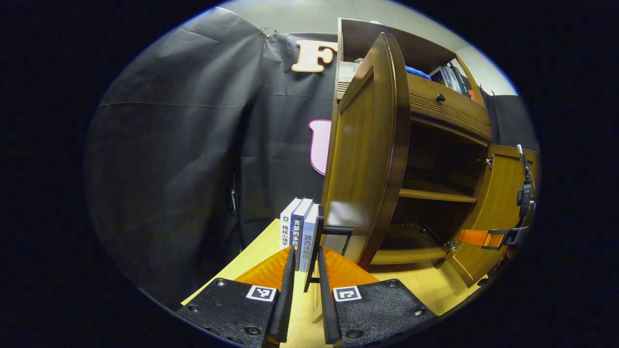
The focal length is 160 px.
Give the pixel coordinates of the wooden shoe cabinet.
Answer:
(449, 115)

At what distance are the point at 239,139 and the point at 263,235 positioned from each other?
1.625ft

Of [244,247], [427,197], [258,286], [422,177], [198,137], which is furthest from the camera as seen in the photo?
[244,247]

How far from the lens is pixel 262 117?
64.7 cm

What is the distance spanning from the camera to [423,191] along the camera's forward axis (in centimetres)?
36.3

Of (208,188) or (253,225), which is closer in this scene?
(208,188)

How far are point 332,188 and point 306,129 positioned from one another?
1.571ft

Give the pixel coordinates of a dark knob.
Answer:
[440, 96]

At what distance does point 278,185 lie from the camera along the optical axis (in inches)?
30.13

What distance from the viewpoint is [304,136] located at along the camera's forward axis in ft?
2.374

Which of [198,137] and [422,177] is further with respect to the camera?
[422,177]

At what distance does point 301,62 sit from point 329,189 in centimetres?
81.4

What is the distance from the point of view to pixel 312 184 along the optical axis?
2.550ft

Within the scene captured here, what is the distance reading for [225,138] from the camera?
1.595 ft

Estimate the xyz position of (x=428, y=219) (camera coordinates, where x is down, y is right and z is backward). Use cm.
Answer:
(25.9, 63.1, -61.7)

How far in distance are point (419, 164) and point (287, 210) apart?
62.4 cm

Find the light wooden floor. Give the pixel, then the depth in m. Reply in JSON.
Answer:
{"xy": [251, 260], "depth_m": 0.453}

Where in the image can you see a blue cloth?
(416,72)

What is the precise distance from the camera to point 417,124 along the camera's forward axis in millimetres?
330

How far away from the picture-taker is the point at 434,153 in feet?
1.809

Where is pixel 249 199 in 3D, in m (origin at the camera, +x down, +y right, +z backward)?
(0.125, -0.283, -0.677)
